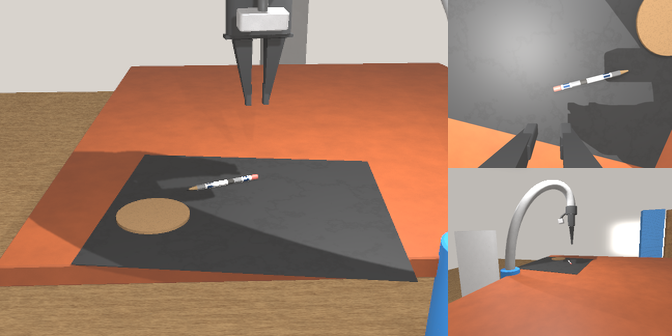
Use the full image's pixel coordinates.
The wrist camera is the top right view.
side shift to align with the pencil @ <589, 80>:
Right 2.1 inches
offset from gripper axis to the coaster @ <655, 26>:
Right 5.7 inches and up 3.9 inches
lens-to-coaster @ <655, 26> distance:
8.7 inches
fingertips to the pencil @ <589, 80> along approach axis:
4.4 inches
the pencil @ <589, 80> vert. offset from the gripper's centerline, wrist cam:
Up 0.9 inches
